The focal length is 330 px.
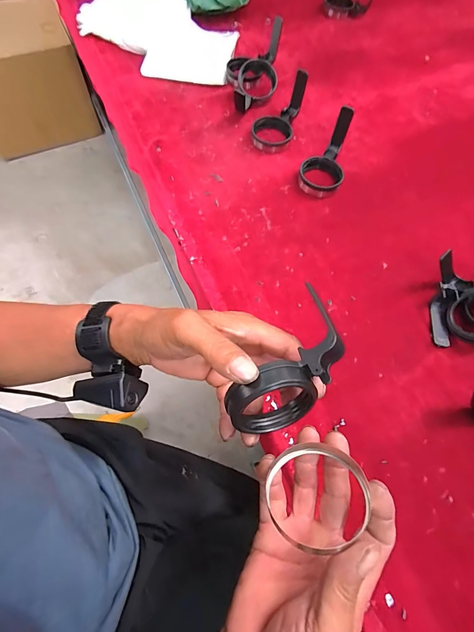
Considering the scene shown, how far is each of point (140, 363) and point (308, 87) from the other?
63.5 centimetres

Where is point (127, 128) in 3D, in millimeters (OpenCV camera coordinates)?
(-192, -329, 591)

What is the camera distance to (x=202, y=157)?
560mm

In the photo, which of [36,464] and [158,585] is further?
[158,585]

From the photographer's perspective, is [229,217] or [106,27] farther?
[106,27]

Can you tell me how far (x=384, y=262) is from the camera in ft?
1.586

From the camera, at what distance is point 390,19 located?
2.614ft

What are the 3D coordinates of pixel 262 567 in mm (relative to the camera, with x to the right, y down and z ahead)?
(19, 189, 248)

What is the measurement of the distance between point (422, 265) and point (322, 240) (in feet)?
0.493

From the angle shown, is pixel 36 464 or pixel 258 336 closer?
pixel 258 336

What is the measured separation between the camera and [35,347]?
0.318m

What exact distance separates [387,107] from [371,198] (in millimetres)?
262

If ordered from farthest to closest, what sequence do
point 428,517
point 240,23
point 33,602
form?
point 240,23 → point 428,517 → point 33,602

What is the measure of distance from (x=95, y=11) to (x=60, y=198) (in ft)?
2.731

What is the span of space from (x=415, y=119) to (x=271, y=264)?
451 millimetres

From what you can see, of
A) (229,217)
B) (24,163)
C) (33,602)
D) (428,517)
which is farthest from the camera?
(24,163)

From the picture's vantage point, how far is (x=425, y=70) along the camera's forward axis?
2.257 feet

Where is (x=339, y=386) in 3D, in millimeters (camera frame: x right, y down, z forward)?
(126, 87, 402)

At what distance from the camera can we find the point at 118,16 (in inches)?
26.80

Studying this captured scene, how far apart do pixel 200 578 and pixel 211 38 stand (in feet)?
3.075

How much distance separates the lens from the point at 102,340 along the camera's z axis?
29.1 centimetres

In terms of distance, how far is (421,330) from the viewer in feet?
1.439

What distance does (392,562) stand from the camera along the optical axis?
1.103 ft
